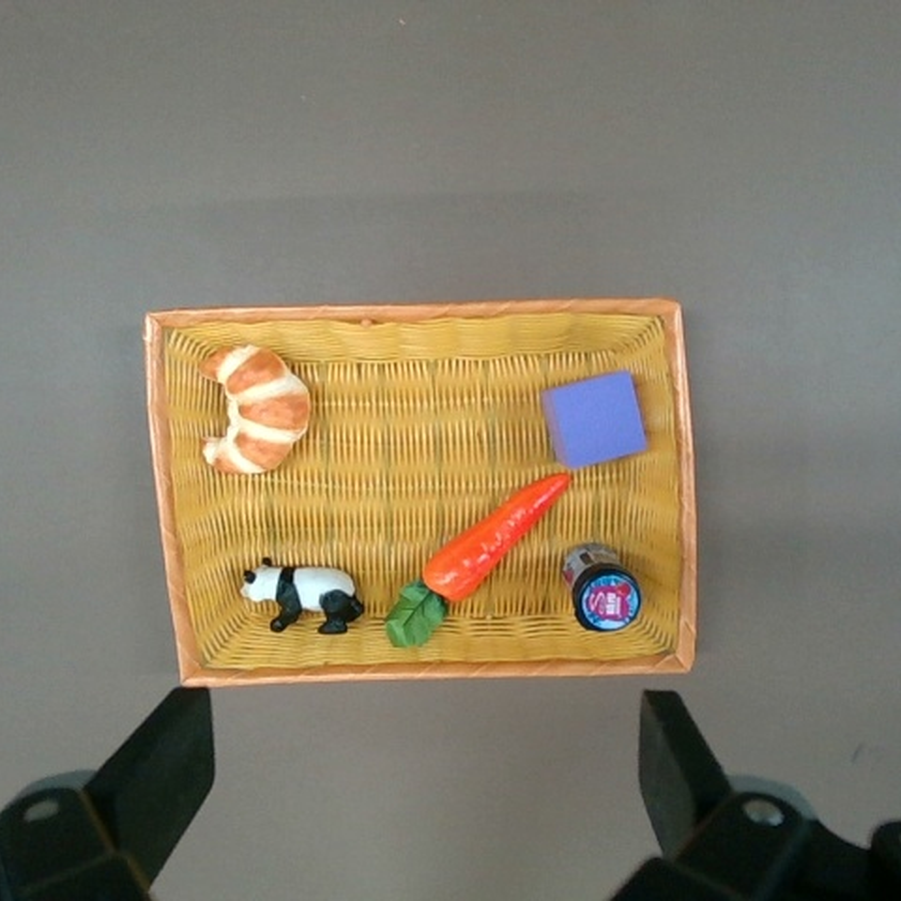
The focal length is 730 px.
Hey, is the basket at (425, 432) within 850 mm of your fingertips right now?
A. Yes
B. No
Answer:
A
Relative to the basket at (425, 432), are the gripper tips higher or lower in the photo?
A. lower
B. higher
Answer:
A
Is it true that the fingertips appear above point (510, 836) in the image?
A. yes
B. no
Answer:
A
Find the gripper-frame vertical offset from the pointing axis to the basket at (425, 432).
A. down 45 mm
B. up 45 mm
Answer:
B
